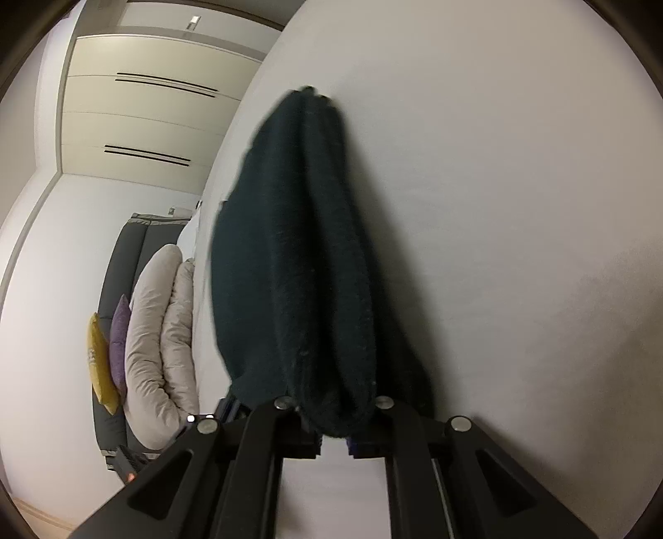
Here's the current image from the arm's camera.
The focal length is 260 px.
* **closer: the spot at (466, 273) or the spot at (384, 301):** The spot at (466, 273).
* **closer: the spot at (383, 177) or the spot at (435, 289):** The spot at (435, 289).
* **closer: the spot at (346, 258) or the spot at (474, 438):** The spot at (474, 438).
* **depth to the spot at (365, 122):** 5.9 in.
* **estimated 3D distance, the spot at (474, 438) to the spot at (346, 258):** 3.4 in.
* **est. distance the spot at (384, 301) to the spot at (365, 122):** 4.9 in.
